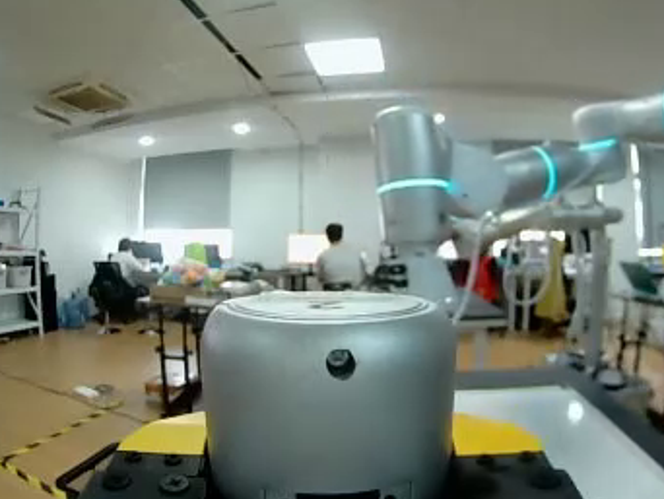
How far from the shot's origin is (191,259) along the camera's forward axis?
2386mm

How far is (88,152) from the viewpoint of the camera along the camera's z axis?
4.970m

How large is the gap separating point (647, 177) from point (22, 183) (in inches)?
302.10

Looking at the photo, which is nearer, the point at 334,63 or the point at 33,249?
the point at 334,63

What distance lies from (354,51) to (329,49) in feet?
0.682

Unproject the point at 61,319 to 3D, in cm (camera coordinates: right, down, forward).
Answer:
(-347.5, 91.6, 440.6)

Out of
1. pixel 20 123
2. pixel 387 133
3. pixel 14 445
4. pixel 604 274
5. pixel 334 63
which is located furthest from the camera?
pixel 20 123

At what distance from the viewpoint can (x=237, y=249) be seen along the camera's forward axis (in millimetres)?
5267

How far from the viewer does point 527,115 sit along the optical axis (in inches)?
163.62

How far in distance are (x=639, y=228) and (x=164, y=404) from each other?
530.9cm

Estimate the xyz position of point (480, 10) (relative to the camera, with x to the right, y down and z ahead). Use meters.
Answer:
(1.036, -1.667, 2.391)

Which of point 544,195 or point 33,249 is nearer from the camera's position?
point 544,195

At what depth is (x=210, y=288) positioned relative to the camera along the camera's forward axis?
2350mm

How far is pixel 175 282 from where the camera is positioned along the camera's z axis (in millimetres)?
2249

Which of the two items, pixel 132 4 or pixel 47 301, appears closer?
pixel 132 4

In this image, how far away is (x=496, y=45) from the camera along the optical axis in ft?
9.418

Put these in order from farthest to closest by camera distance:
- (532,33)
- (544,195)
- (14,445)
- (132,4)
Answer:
(532,33)
(132,4)
(14,445)
(544,195)

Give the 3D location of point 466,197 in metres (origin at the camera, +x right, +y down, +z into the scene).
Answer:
(0.190, -0.073, 0.556)

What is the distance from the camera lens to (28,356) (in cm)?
297.3

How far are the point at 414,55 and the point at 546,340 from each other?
10.045ft

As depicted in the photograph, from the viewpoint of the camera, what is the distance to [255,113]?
4.338 m

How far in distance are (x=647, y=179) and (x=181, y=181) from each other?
610.7cm

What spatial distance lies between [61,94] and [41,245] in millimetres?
2036
